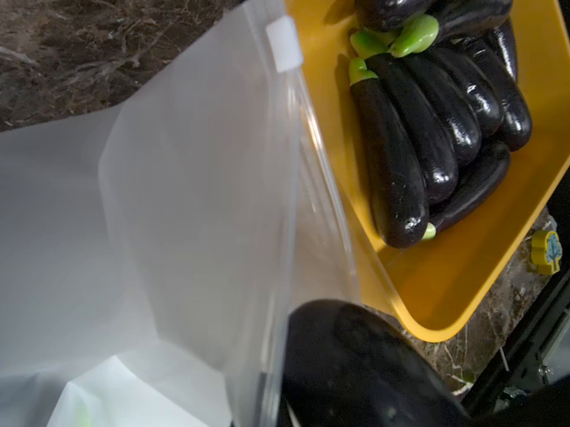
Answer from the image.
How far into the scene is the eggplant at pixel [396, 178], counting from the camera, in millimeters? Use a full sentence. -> The distance between the lens and the eggplant at pixel [396, 178] is 242 mm.
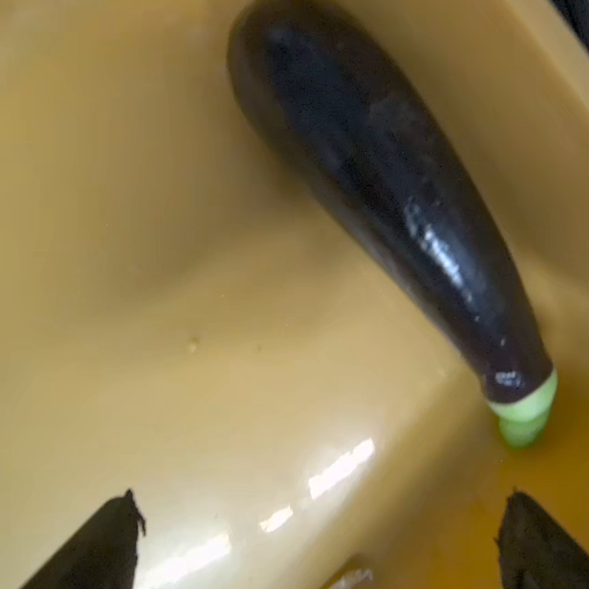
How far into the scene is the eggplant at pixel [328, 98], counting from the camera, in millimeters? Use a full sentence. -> The distance between the lens and the eggplant at pixel [328, 98] is 121 mm.
